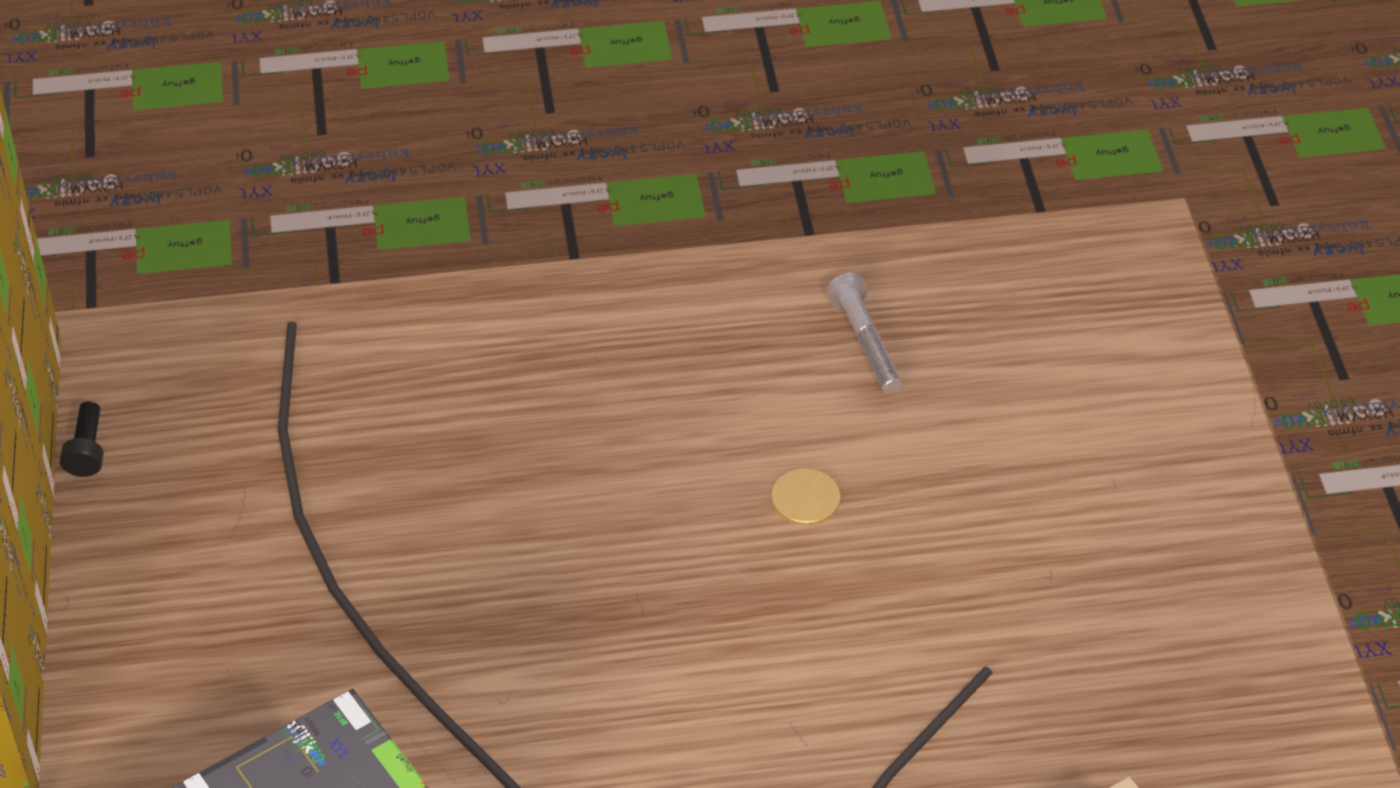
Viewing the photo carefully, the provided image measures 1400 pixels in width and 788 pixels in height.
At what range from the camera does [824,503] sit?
1014 millimetres

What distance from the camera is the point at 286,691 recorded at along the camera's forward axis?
3.150 feet

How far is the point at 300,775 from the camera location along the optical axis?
2.708ft

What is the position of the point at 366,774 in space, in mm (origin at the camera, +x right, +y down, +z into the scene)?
(-99, 112, 826)

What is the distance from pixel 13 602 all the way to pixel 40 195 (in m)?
1.328

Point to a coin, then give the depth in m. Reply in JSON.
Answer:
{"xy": [805, 496], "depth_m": 1.016}

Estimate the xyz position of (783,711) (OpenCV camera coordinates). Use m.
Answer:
(0.029, 0.109, 0.957)

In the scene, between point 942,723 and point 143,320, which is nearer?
point 942,723

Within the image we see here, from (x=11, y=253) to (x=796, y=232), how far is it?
4.092 feet

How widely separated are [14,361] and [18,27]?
1.435 m

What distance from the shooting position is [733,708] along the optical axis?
95.7 centimetres

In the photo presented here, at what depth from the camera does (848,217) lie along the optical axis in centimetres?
218.0

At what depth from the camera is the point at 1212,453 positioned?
1034 millimetres

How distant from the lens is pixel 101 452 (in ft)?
3.338

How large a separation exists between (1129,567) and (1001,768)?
0.100 metres

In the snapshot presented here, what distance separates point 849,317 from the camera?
1066mm

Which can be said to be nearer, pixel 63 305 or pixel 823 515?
pixel 823 515

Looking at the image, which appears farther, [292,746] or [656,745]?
[656,745]
